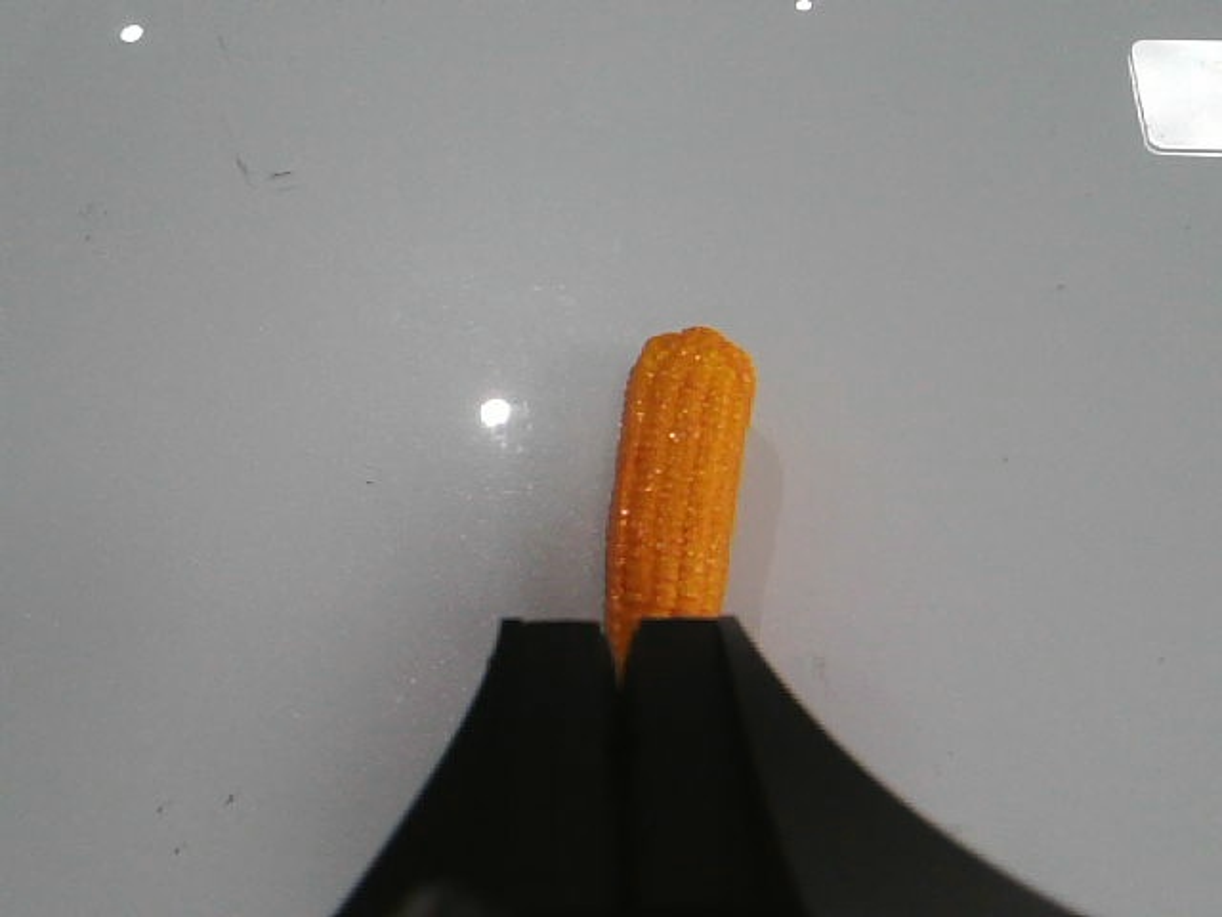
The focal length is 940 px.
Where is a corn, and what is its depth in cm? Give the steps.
Location: (690, 392)
Opposite edges: (615, 490), (734, 508)
Size in pixels = sqrt((734 - 615)**2 + (508 - 490)**2) = 120 px
Real size ~ 4.0 cm
Distance = focal length * real size / size in pixels = 940 * 4.0 / 120 = 31.3 cm
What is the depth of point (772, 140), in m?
0.44
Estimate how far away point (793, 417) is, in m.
0.36
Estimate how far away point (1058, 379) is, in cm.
36.4
